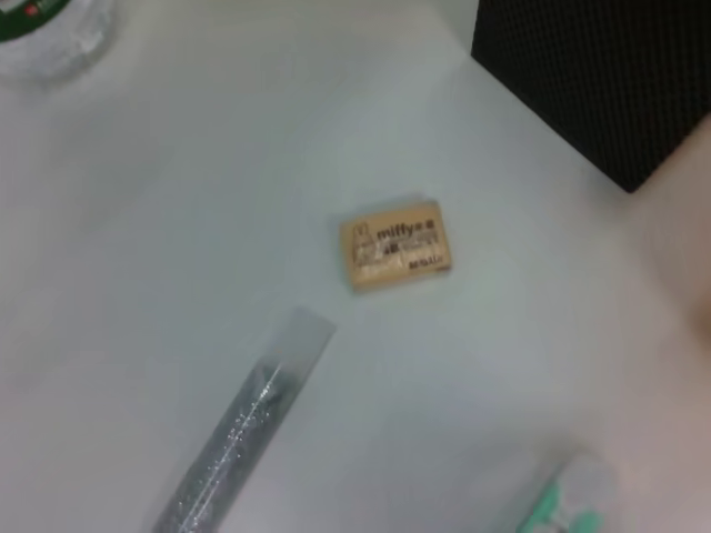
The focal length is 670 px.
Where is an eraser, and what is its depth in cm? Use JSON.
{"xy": [397, 244], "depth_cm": 19.8}
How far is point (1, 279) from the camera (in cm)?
22.1
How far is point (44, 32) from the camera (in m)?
0.210
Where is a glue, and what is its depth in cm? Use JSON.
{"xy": [240, 433], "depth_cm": 19.8}
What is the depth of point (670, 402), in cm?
19.4
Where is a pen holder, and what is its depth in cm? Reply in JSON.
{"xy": [600, 67], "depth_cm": 17.6}
